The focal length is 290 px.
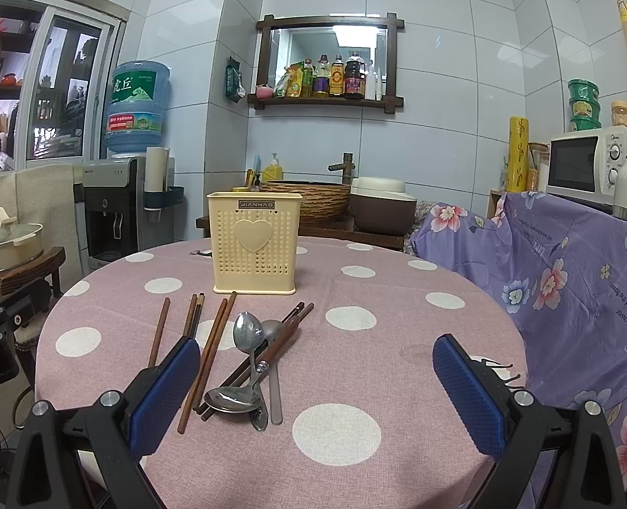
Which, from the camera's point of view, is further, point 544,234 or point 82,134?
point 82,134

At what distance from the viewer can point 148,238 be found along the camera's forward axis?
1.01m

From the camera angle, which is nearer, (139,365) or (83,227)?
(139,365)

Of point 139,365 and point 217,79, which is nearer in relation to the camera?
point 139,365

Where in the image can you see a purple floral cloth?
(598, 280)

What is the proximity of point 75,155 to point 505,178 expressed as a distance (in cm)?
197.9

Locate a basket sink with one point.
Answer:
(309, 193)

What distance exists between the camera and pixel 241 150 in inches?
54.11

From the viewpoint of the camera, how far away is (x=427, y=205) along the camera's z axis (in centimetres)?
109.3

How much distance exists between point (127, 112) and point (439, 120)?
1376 millimetres

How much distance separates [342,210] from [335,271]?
58.1cm

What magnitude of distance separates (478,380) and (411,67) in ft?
4.97

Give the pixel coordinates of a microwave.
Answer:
(592, 163)

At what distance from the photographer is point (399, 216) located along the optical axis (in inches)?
35.93

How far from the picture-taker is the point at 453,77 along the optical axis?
112.4cm

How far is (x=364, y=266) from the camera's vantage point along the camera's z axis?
615 mm

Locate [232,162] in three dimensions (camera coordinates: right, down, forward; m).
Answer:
(-0.388, -0.440, 1.300)

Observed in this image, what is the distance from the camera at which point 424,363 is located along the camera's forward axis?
0.29 m

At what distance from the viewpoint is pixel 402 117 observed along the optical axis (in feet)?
4.07

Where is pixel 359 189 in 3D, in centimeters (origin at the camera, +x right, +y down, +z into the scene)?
(15.1, -21.3, 93.1)
